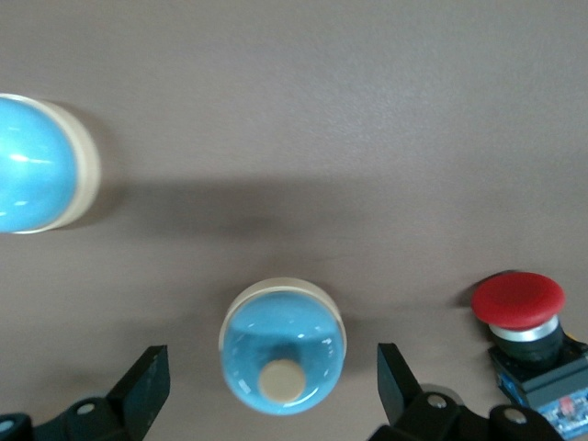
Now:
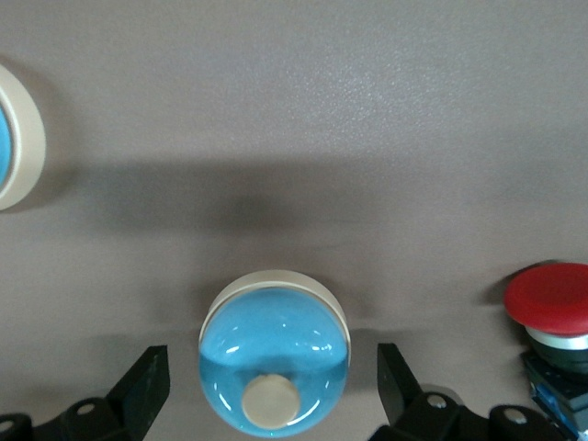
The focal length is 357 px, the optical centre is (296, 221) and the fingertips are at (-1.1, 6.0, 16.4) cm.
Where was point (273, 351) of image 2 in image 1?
[283, 341]
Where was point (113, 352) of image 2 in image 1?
[142, 343]
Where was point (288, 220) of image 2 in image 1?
[296, 237]
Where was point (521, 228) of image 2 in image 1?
[485, 243]
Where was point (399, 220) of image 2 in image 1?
[385, 236]
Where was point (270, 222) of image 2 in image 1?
[280, 238]
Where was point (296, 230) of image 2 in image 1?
[301, 244]
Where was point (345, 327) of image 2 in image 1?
[342, 325]
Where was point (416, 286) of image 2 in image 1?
[400, 291]
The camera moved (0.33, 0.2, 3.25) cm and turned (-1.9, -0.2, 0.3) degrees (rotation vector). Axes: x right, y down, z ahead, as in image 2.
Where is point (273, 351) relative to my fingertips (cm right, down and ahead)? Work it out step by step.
Same point in image 1: (283, 341)
Lens distortion: small
With the camera's turn undone = (283, 341) rotated by (1.9, 0.2, -0.3) degrees = (285, 328)
Disparity in y = 328 - 351 = -23 px
Pixels from centre = 328 - 221 = 107 px
Depth = (focal length * move down - pixels from centre * move ahead) / disparity = (357 * 0.2 - 107 * 3.25) / (-23) = (71.4 - 347.75) / (-23) = -276.35 / (-23) = 12.0 cm
Right of the camera = (x - centre x) * depth / focal length = (273 - 296) * 12.0 / 357 = -0.8 cm
Down from the camera = (y - centre y) * depth / focal length = (351 - 221) * 12.0 / 357 = 4.4 cm
From the fingertips = (right, down, depth) - fingertips = (-0.8, 4.4, 12.0) - (-1.1, 6.0, 16.4) = (0.3, -1.6, -4.4) cm
Between the fingers? no
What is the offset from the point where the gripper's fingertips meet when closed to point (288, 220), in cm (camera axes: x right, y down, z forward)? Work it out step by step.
Same point in image 1: (296, 237)
Lens distortion: small
With the camera's turn undone = (296, 237) rotated by (1.9, 0.2, -0.3) degrees = (297, 225)
Disparity in x = 297 - 288 = 9 px, too small to triangulate
Depth by eye ≈ 14.6 cm
Right of the camera = (x - centre x) * depth / focal length = (288 - 296) * 14.6 / 357 = -0.3 cm
Down from the camera = (y - centre y) * depth / focal length = (220 - 221) * 14.6 / 357 = 0.0 cm
From the fingertips = (right, down, depth) - fingertips = (-0.3, 0.0, 14.6) - (-1.1, 6.0, 16.4) = (0.8, -6.0, -1.8) cm
Between the fingers? no
